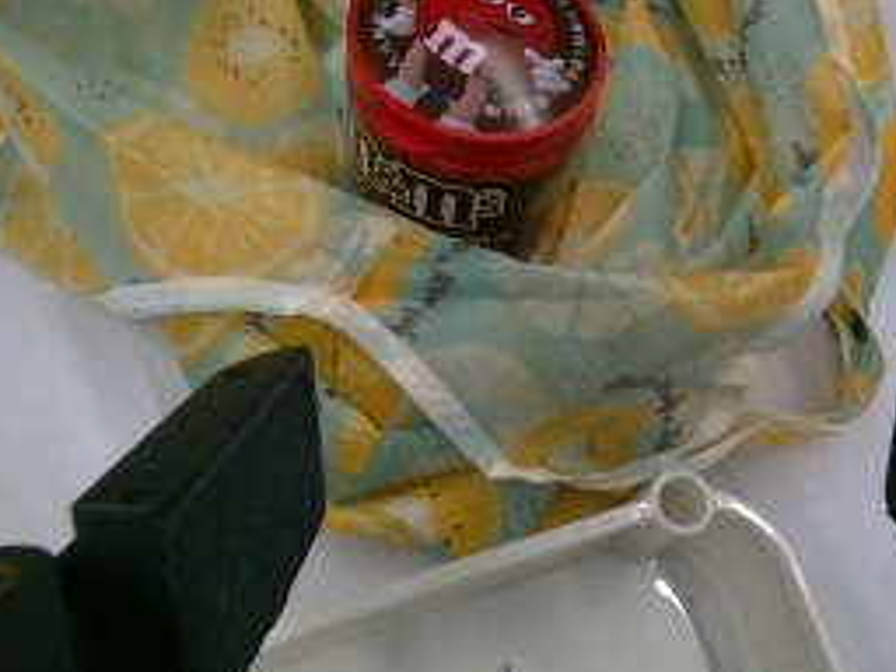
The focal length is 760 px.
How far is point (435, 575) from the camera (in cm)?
16.9
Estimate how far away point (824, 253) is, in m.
0.188
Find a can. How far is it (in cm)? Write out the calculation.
Position in the image: (474, 26)
Edge pixels: (347, 48), (586, 127)
Size in the image = √((586 - 347)² + (127 - 48)²) = 252 px
Actual size ≈ 5.9 cm
Depth = focal length × actual size / size in the image = 760 × 5.9 / 252 = 17.8 cm
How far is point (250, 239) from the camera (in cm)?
17.6
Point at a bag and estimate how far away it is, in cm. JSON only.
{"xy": [120, 96], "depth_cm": 17.7}
